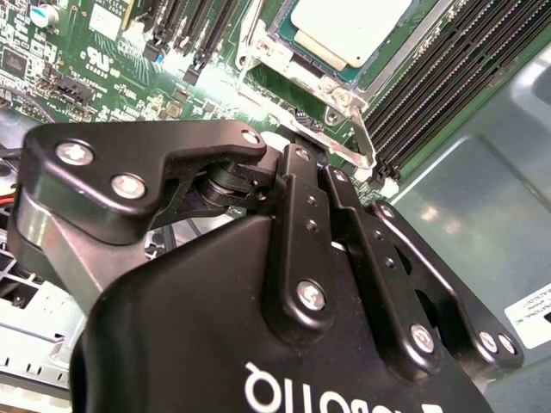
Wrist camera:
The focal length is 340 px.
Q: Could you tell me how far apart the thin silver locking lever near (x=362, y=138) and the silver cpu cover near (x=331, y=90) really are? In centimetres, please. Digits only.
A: 3.1
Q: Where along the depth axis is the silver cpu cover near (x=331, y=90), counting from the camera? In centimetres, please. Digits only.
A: 17.5
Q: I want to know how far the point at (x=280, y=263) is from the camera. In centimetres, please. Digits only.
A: 7.4
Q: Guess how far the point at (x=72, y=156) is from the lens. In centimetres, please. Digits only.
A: 7.1
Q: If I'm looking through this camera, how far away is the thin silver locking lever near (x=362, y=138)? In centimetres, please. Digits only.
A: 18.7
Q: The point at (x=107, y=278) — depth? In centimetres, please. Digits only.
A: 6.8
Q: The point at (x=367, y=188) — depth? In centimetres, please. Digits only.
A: 21.9
